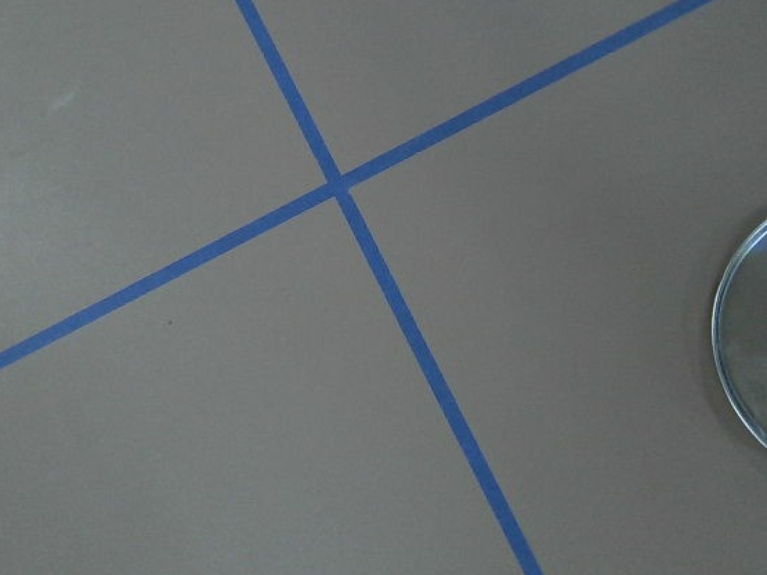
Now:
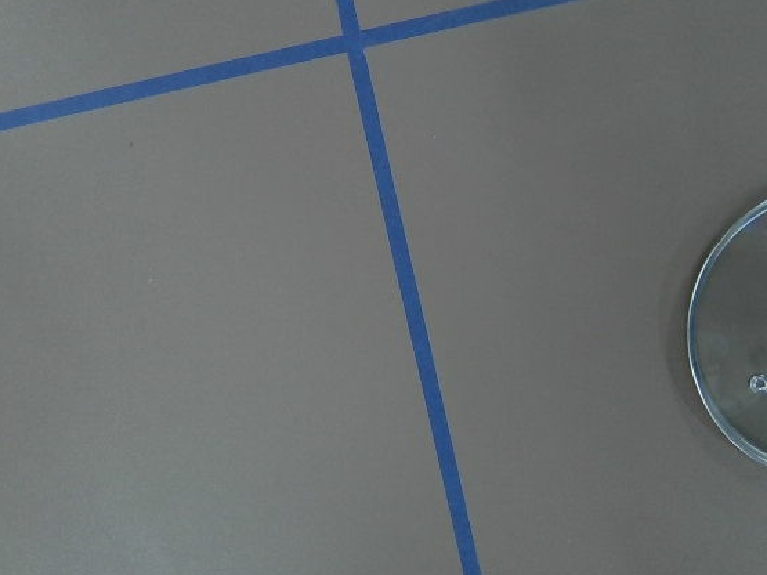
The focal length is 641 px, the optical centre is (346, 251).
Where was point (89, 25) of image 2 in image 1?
[115, 231]
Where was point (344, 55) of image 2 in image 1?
[333, 200]
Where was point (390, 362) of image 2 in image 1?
[443, 464]
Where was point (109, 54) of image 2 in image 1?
[137, 251]
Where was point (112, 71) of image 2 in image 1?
[142, 264]
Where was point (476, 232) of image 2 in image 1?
[490, 325]
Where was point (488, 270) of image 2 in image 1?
[511, 356]
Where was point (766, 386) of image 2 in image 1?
out of view
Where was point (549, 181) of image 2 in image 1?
[544, 262]
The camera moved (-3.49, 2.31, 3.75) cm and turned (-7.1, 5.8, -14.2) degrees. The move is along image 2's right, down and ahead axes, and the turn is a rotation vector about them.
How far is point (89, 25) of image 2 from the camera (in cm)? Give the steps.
Same point in image 1: (115, 231)
Lens distortion: small
Corrected for the turn = (115, 231) rotated by (7.1, -5.8, 14.2) degrees = (57, 81)
Shift in y = 81 − 25 = 56 px
Pixels from centre = 81 − 251 = -170 px
Depth = (focal length × move down − pixels from centre × move ahead) ÷ shift = (641 × 2.31 − (-170) × 3.75) ÷ 56 = (1480.71 − (-637.5)) ÷ 56 = 2118.21 ÷ 56 = 37.8 cm
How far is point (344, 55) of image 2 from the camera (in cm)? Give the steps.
Same point in image 1: (333, 200)
Lens distortion: small
Corrected for the turn = (333, 200) rotated by (7.1, -5.8, 14.2) degrees = (291, 109)
Shift in y = 109 − 55 = 54 px
Pixels from centre = 109 − 251 = -142 px
Depth = (focal length × move down − pixels from centre × move ahead) ÷ shift = (641 × 2.31 − (-142) × 3.75) ÷ 54 = (1480.71 − (-532.5)) ÷ 54 = 2013.21 ÷ 54 = 37.3 cm
